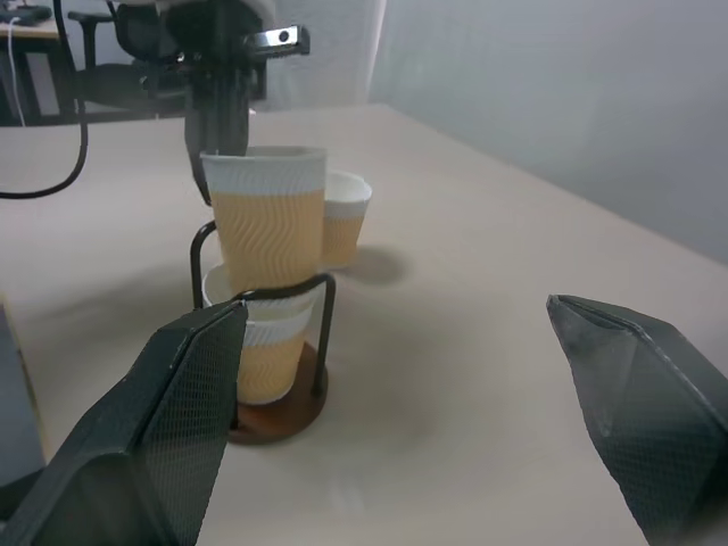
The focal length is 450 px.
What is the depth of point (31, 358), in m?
0.331
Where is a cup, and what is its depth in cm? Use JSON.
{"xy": [266, 192], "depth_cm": 22.9}
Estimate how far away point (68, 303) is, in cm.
38.1
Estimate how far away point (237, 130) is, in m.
0.254
